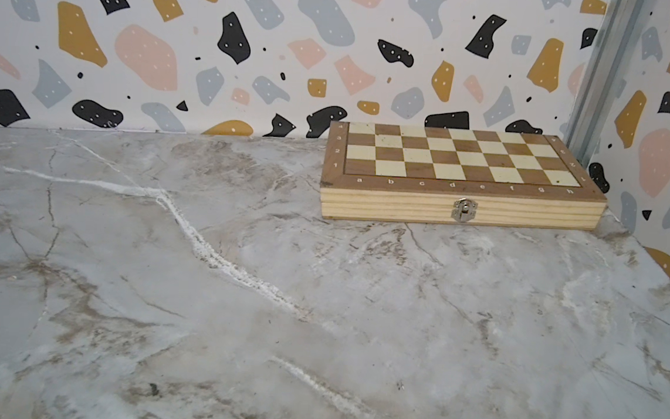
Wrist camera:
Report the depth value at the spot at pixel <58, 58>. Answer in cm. 47.8 cm from the camera.
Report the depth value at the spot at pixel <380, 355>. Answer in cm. 22.5 cm from the camera.
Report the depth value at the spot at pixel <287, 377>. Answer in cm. 21.7 cm from the camera.
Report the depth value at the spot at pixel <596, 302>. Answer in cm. 25.1 cm from the camera.
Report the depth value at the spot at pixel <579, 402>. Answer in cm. 19.2 cm from the camera.
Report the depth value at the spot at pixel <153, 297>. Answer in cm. 26.9 cm from the camera.
